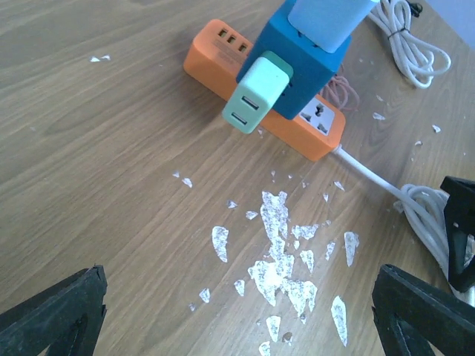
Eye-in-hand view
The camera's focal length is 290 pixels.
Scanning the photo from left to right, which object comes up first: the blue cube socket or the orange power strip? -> the orange power strip
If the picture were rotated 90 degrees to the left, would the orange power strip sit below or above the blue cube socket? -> below
